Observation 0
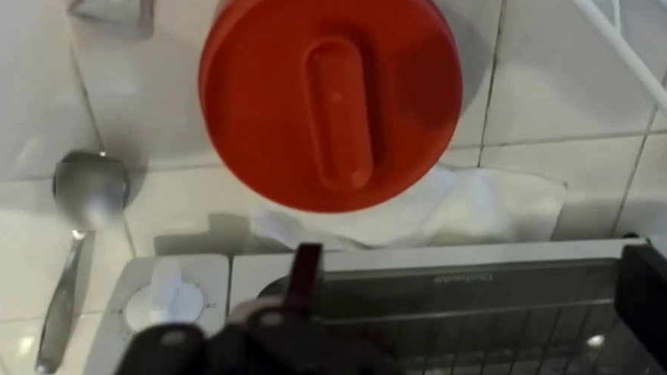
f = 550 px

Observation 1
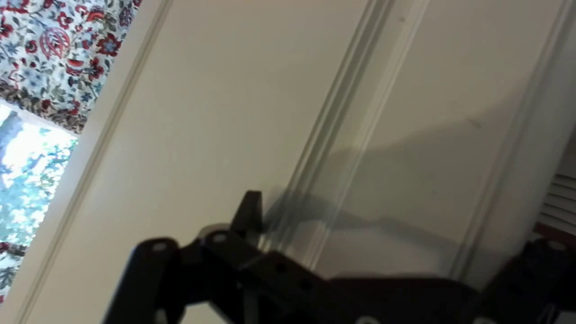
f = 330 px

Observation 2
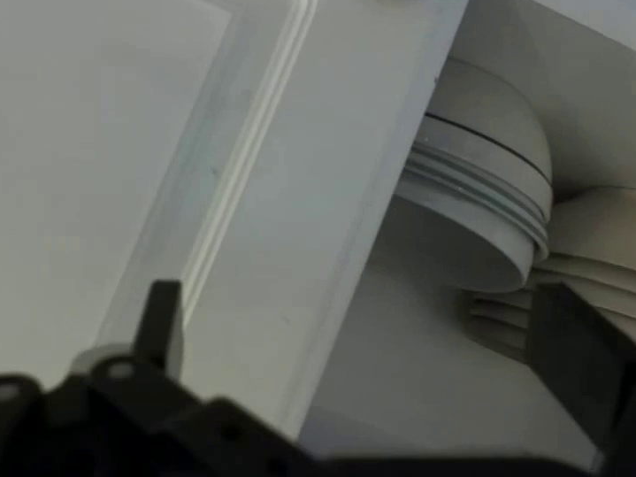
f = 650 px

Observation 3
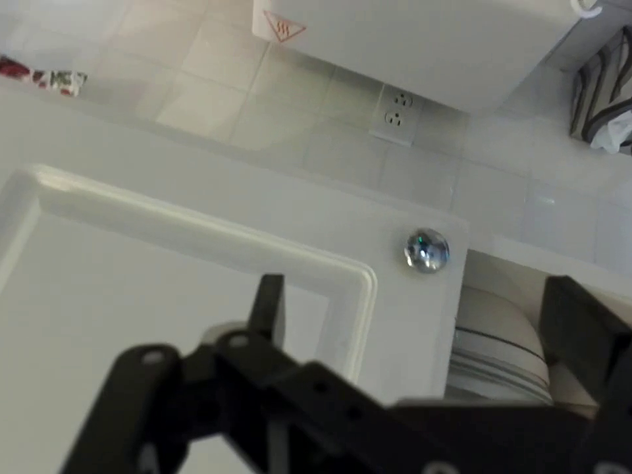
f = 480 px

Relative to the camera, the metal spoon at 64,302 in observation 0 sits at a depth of 14.8 inches.
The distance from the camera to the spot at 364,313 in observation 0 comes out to 12.8 inches.
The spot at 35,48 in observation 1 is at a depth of 25.1 inches.
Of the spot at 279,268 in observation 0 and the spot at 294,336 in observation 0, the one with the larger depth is the spot at 279,268 in observation 0.
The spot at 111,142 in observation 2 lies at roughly 10.1 inches from the camera.
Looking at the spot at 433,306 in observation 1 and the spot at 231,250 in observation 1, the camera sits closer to the spot at 433,306 in observation 1.
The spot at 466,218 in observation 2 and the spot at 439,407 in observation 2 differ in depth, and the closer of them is the spot at 466,218 in observation 2.
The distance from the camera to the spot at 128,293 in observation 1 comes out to 3.4 inches.
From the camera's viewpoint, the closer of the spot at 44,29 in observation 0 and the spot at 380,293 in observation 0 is the spot at 44,29 in observation 0.
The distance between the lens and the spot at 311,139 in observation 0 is 9.7 inches.
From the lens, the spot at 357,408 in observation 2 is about 22.8 inches away.
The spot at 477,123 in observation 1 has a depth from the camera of 4.6 inches.
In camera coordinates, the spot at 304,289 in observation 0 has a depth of 5.1 inches.
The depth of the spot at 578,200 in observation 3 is 29.1 inches.
